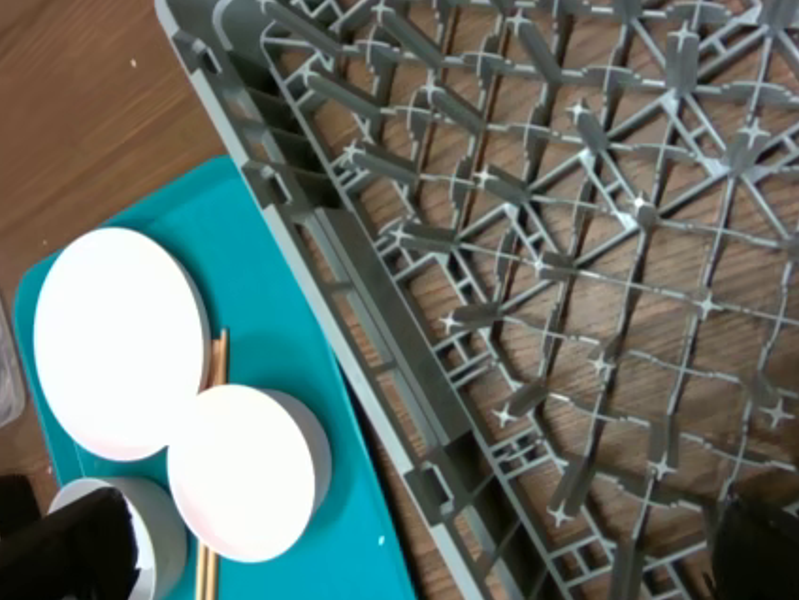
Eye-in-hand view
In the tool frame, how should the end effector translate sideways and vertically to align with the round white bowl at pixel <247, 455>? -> left 12.7 cm and down 21.7 cm
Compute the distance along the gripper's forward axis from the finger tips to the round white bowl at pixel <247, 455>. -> 28.4 cm
